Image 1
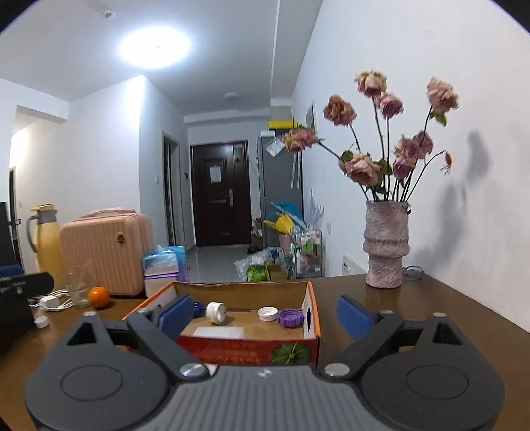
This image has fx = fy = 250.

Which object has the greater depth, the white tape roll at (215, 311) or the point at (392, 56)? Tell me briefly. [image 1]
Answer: the point at (392, 56)
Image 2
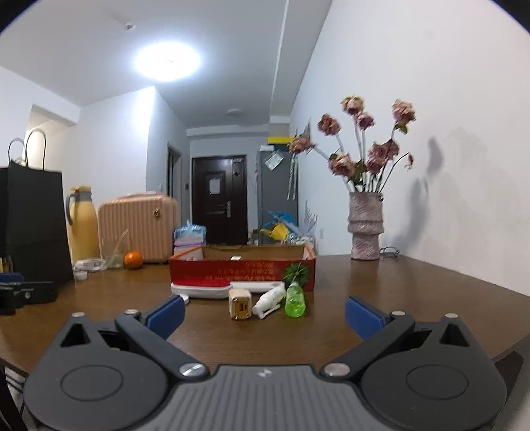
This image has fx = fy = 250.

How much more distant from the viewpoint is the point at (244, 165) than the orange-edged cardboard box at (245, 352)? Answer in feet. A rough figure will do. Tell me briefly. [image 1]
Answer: Depth difference is 14 feet.
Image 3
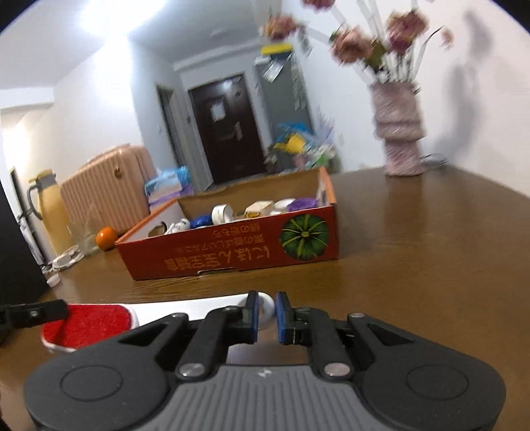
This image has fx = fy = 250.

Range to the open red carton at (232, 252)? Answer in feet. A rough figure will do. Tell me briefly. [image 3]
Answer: Somewhere near 1 foot.
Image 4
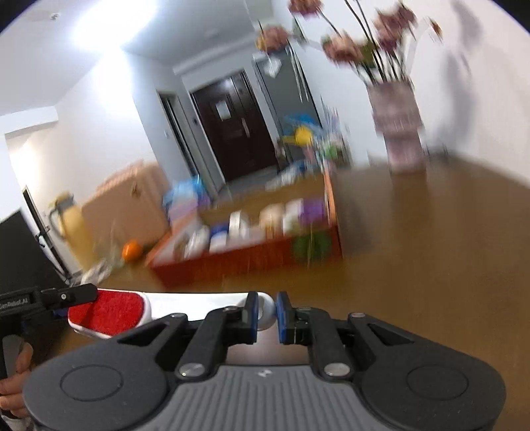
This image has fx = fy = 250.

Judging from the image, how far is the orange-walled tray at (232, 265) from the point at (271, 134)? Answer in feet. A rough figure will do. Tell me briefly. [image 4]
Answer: It comes to 15 feet.
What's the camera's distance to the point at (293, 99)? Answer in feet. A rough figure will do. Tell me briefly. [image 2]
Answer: About 10 feet.
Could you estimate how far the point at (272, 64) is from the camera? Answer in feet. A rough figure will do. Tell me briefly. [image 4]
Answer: 8 feet, roughly.
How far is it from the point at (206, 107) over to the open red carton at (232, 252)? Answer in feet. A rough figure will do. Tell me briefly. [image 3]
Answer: Somewhere around 16 feet.
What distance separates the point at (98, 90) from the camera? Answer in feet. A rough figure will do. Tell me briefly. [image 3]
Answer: About 7 feet.
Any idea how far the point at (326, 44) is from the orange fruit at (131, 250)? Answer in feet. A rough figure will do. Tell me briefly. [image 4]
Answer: 2 feet
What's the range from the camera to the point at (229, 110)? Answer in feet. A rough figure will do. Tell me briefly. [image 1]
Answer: 14 feet, roughly.
